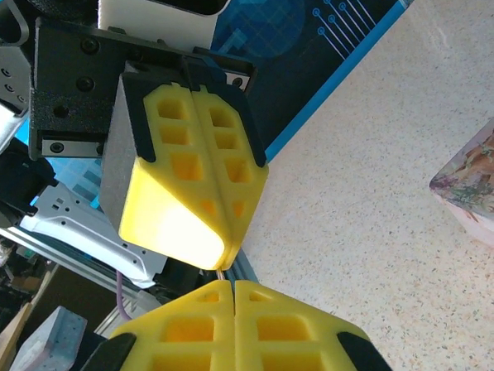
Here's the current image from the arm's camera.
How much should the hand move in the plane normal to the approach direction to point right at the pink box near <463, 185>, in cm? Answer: Move the gripper 20.2 cm to the right and 5.8 cm down.
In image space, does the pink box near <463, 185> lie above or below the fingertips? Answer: The pink box near <463, 185> appears above the fingertips in the image.
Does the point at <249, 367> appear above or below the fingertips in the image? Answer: The point at <249, 367> appears below the fingertips in the image.
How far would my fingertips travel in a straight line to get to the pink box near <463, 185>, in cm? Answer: Something like 27.7 cm.
